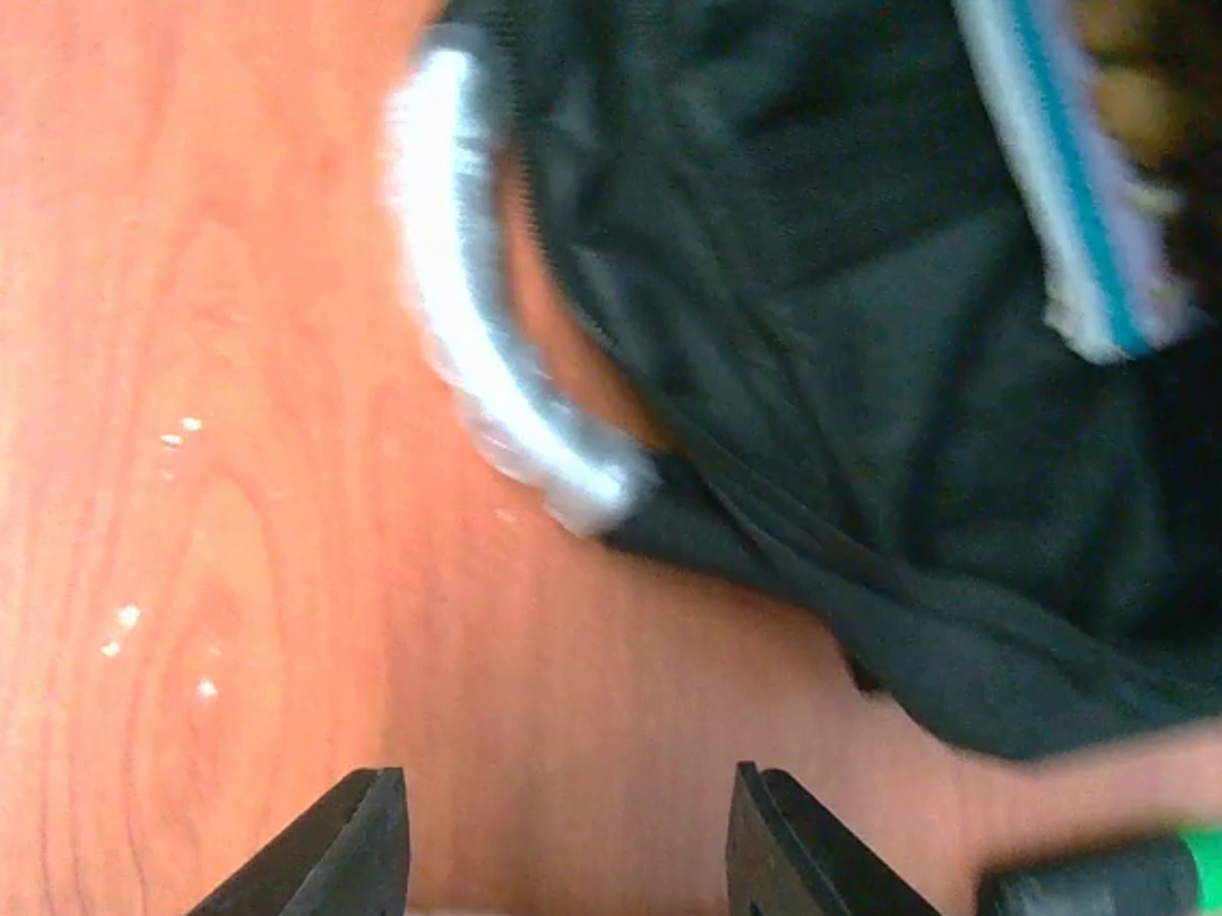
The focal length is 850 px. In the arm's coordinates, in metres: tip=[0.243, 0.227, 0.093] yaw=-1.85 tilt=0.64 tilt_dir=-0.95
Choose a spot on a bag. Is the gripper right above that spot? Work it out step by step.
Bag: at (1072, 565)
Spot straight below the gripper: (395, 692)
Offset right in the picture ≈ 0.135 m
Offset up in the picture ≈ 0.026 m
Picture right, in the arm's axes = (cos(yaw), sin(yaw)) = (cos(-1.85), sin(-1.85)) = (-0.276, -0.961)
Picture up, in the arm's axes = (-sin(yaw), cos(yaw)) = (0.961, -0.276)
Move = offset right × picture right + offset up × picture up = 0.135 × (-0.276, -0.961) + 0.026 × (0.961, -0.276) = (-0.012, -0.137) m
Target = tip + move = (0.243, 0.227) + (-0.012, -0.137) = (0.231, 0.090) m
Length of the move = √((-0.012)² + (-0.137)²) = 0.138 m
Lined up (within 0.02 m)? 0.138 ≥ 0.02, so no
